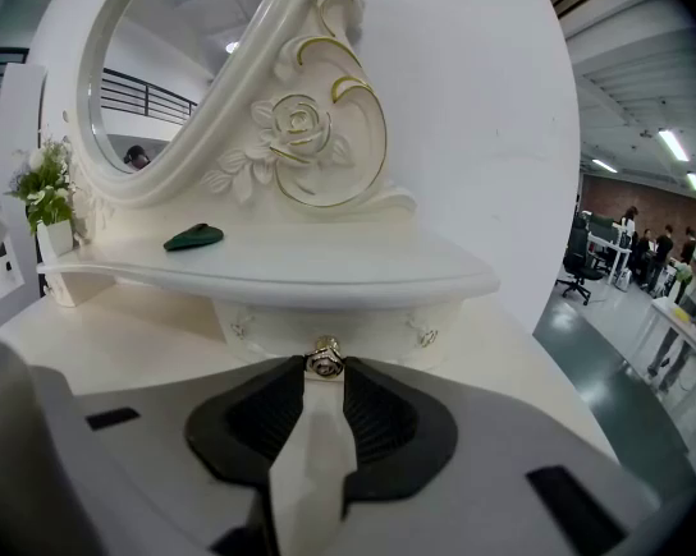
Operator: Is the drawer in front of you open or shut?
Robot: Shut
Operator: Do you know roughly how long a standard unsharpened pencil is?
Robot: A standard unsharpened pencil is about 19 centimetres long.
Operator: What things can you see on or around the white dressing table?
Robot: A mirror, a potted plant, a dark green object, a drawer with a knob
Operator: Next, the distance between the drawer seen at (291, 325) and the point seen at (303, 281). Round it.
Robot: I'd say 0.05 metres.
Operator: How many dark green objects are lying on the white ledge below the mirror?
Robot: One
